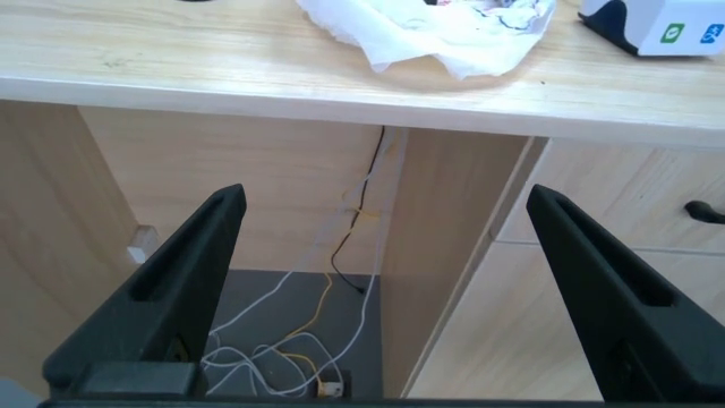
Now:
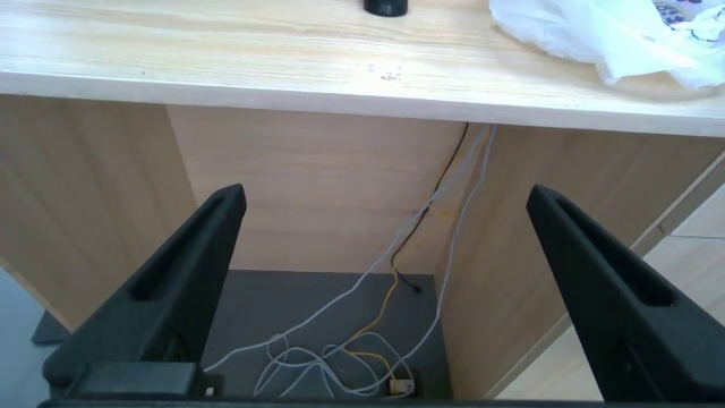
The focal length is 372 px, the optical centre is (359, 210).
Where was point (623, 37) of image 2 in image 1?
[363, 22]
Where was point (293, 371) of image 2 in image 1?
[220, 371]
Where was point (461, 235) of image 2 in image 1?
[391, 235]
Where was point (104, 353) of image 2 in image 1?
on the gripper
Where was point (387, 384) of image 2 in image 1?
[315, 387]
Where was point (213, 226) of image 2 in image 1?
on the gripper
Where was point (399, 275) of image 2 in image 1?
[338, 275]
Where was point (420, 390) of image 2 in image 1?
[349, 393]
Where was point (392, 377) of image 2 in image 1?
[318, 380]
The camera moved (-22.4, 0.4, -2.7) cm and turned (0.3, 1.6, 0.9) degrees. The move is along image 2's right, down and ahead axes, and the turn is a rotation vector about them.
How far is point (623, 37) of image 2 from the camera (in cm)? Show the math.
Match in image 1: (363, 22)
Lens distortion: small
Corrected for the turn = (363, 22) rotated by (-0.3, -1.6, -0.9) degrees = (350, 24)
Shift in x = 350 − 623 = -273 px
Pixels from centre = 350 − 359 = -9 px
Depth = (focal length × move right − pixels from centre × move ahead) ÷ shift = (372 × (-22.4) − (-9) × (-2.7)) ÷ (-273) = (-8332.8 − 24.3) ÷ (-273) = -8357.1 ÷ (-273) = 30.6 cm
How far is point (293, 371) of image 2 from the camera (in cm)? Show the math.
Match in image 1: (220, 371)
Lens distortion: small
Corrected for the turn = (220, 371) rotated by (-0.3, -1.6, -0.9) degrees = (210, 377)
Shift in x = 210 − 293 = -83 px
Pixels from centre = 210 − 359 = -149 px
Depth = (focal length × move right − pixels from centre × move ahead) ÷ shift = (372 × (-22.4) − (-149) × (-2.7)) ÷ (-83) = (-8332.8 − 402.3) ÷ (-83) = -8735.1 ÷ (-83) = 105.2 cm
